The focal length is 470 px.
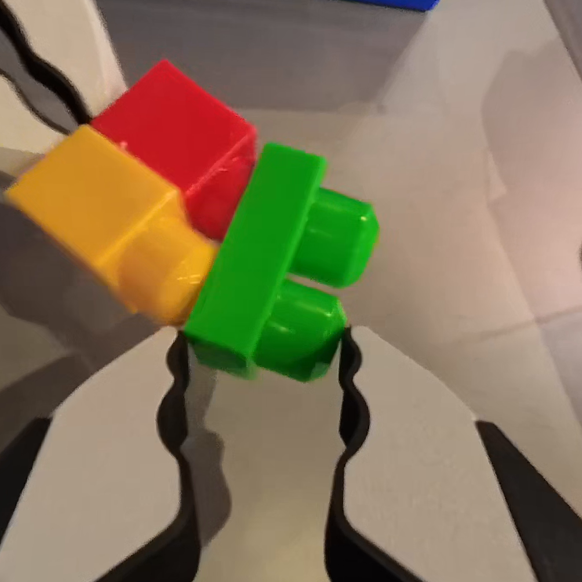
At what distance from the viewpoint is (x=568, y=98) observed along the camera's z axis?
1.303 ft

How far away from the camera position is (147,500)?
0.225ft

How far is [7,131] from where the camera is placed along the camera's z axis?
0.442 ft

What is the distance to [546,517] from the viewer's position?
0.070 metres

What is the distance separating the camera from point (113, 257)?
0.125 m

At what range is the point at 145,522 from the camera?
0.213 feet

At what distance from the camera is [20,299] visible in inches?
7.34

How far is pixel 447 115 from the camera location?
337mm

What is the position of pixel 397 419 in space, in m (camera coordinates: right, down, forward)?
(0.021, 0.026, 0.090)

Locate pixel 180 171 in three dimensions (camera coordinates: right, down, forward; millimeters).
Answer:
(-32, -32, 138)

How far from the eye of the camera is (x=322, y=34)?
1.067ft
